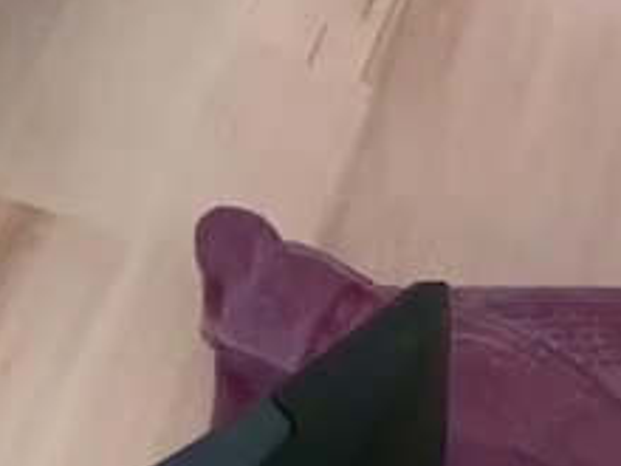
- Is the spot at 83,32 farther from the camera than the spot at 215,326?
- Yes
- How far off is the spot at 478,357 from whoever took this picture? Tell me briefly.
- Measured from the camera, the spot at 478,357 is 21.6 cm away.
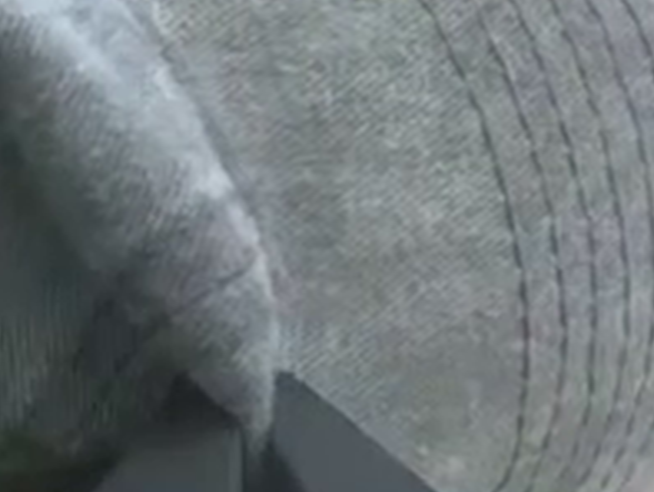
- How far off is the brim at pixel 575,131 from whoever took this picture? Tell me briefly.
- Measured from the camera, the brim at pixel 575,131 is 12.9 cm away.
